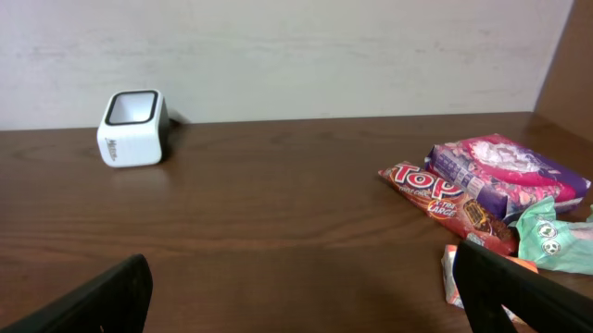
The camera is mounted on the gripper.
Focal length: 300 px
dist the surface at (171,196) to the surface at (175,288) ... 15.1 cm
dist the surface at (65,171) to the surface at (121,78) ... 20.2 cm
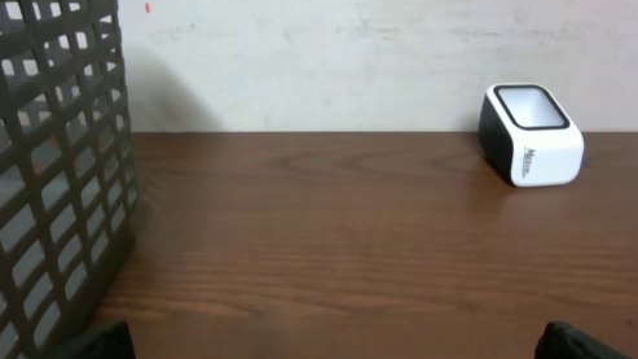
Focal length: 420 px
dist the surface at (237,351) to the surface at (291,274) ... 8.6 cm
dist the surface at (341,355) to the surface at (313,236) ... 13.8 cm
